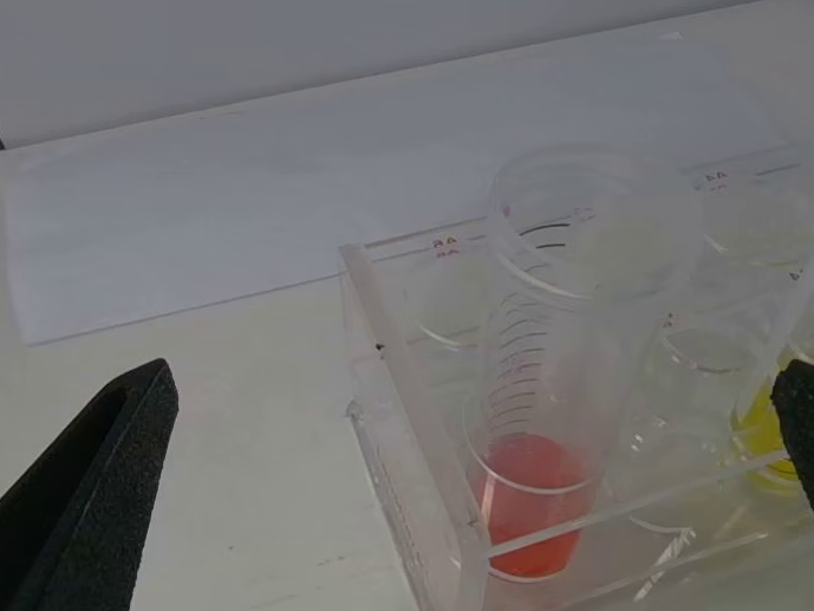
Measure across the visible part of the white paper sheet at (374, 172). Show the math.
True span ~ 30.7 cm
Edges: (7, 251), (747, 93)
Span in pixels = sqrt((747 - 7)**2 + (251 - 93)**2) = 757 px
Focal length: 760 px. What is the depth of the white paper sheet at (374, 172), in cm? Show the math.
Distance = focal length * true span / span in pixels = 760 * 30.7 / 757 = 30.8 cm
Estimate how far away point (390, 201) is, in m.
0.290
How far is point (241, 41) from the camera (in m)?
0.314
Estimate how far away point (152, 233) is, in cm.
27.8
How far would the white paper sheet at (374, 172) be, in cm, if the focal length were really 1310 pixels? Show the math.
Distance = focal length * true span / span in pixels = 1310 * 30.7 / 757 = 53.1 cm
